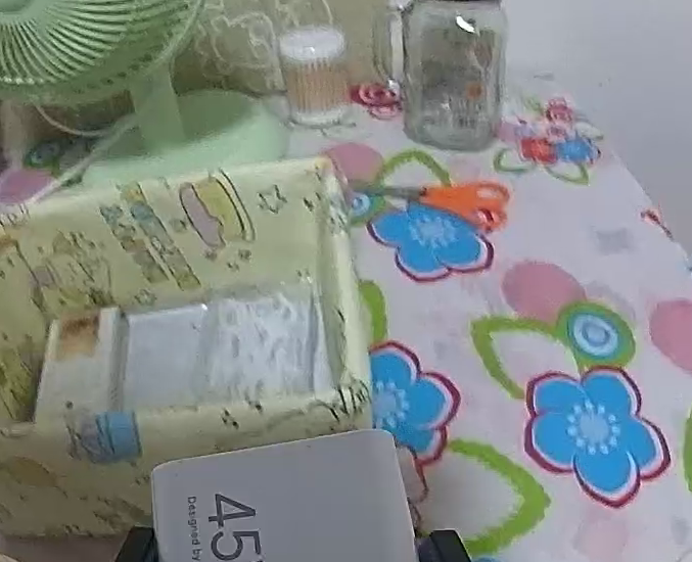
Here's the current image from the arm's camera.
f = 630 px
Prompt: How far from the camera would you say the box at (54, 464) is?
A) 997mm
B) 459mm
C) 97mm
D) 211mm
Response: D)

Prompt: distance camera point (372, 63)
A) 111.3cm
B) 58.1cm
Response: B)

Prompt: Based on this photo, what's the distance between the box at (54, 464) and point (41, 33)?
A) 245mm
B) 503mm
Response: A)

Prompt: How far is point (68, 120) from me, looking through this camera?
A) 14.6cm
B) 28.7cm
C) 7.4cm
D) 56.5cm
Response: D)

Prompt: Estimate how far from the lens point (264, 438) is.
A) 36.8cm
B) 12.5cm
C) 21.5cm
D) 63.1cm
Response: C)

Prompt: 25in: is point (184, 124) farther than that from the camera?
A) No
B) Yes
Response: A)

